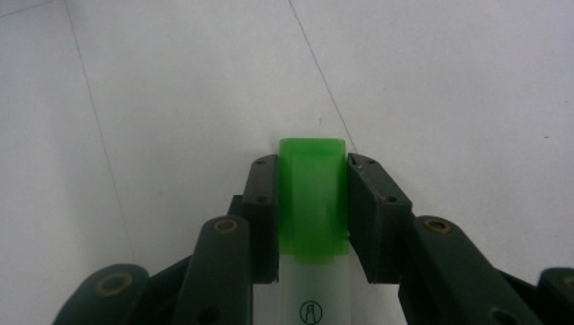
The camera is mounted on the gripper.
Distance of the green-capped marker at pixel (312, 203) from the lens in cm? Digits only.

8.3

Distance of the surface at (248, 130) from the lens in cm? Digits only.

11.4

Distance of the surface at (253, 14) from the lens in cm? Digits only.

12.4

Distance of the surface at (56, 252) from the lens in cm? Digits only.

10.7

Distance of the surface at (420, 153) from the lens in cm? Digits only.

11.2

